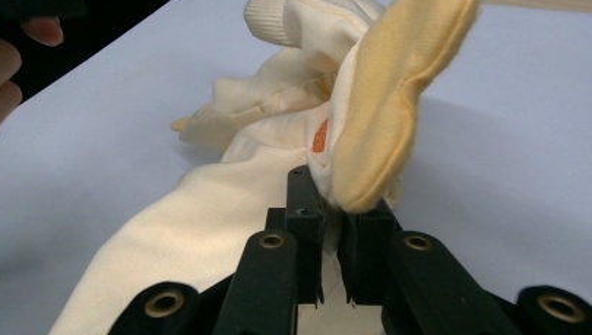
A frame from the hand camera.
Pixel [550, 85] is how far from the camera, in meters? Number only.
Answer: 0.222
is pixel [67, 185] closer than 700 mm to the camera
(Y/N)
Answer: Y
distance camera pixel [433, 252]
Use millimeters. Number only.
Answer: 66
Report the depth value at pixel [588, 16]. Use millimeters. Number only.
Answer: 250
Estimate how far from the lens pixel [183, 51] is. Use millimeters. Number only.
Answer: 399
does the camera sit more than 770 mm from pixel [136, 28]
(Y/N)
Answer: N
